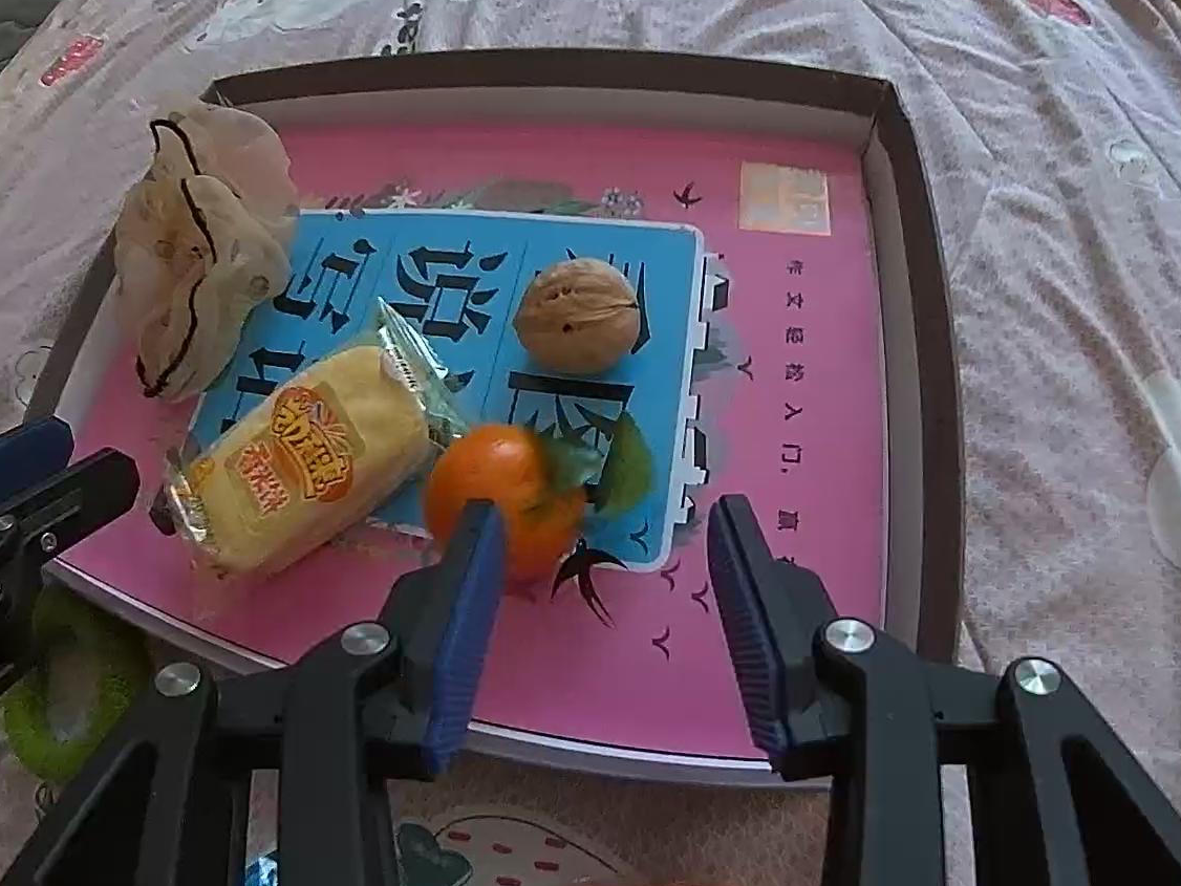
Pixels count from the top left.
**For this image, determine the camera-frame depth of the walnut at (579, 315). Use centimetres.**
17.3 centimetres.

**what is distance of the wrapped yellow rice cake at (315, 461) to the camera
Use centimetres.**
15.3 centimetres.

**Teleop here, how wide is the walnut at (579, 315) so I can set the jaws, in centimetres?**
3.4 centimetres.

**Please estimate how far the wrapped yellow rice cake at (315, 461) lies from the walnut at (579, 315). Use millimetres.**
81 millimetres.

